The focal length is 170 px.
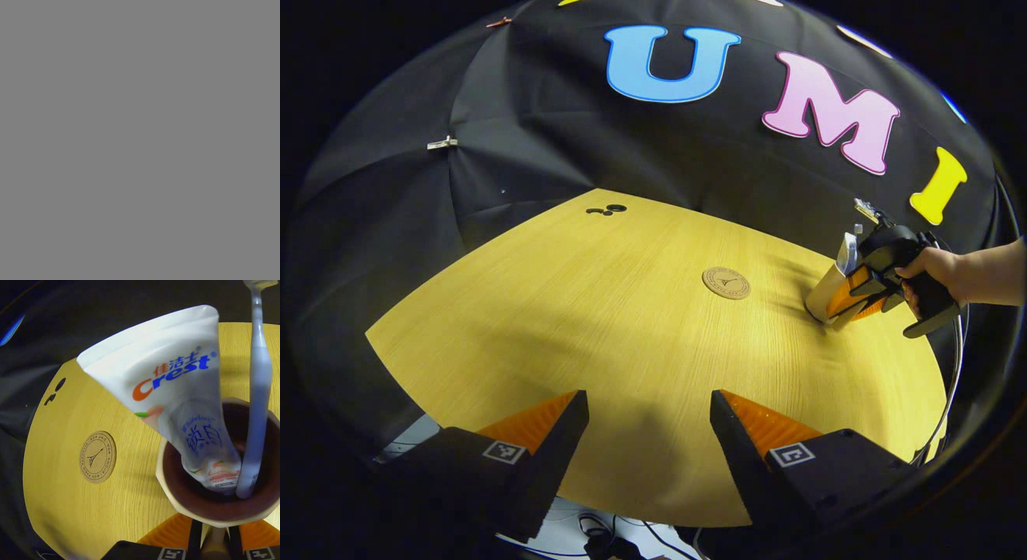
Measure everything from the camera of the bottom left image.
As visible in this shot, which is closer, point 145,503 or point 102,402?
point 145,503

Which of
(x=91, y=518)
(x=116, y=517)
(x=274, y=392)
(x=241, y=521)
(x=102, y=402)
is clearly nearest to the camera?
(x=241, y=521)

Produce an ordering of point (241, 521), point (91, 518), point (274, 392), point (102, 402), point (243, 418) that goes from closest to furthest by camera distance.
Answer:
1. point (241, 521)
2. point (243, 418)
3. point (274, 392)
4. point (91, 518)
5. point (102, 402)

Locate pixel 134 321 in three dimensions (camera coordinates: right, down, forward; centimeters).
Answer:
(-4.8, -27.0, 34.2)

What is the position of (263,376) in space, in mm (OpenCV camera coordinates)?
(51, -24, 54)

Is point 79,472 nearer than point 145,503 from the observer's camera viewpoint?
No

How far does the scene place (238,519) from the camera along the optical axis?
0.191 feet

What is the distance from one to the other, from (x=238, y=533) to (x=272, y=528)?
25 millimetres

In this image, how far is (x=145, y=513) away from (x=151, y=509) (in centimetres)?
1.1

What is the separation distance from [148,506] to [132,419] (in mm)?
147

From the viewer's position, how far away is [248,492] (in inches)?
3.26

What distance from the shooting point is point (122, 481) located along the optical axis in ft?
0.739

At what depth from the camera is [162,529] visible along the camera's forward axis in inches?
3.58

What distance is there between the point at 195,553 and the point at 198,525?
33 millimetres

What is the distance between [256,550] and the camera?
4.0cm

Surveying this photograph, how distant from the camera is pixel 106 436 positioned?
277 mm

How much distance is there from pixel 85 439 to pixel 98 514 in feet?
0.495

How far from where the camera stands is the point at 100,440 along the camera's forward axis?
28.0 cm

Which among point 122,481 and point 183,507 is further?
point 122,481

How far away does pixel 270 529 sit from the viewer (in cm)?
5.7

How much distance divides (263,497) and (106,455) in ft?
0.760

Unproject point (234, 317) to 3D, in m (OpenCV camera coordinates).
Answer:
(0.161, -0.258, 0.245)

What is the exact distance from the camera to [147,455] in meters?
0.220
